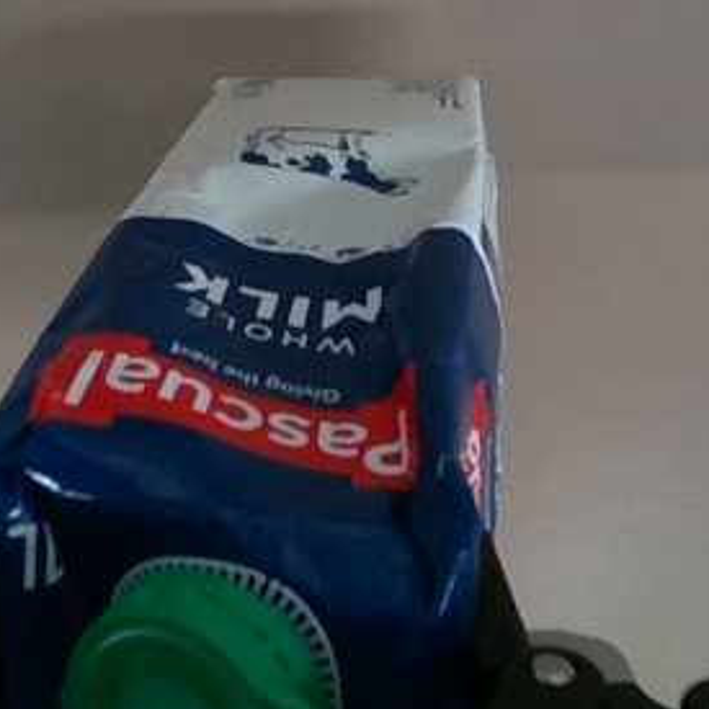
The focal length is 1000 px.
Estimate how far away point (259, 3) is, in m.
0.375
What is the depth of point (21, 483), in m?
0.112
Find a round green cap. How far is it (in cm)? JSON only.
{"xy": [202, 702], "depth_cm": 10.5}
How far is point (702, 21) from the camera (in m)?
0.363
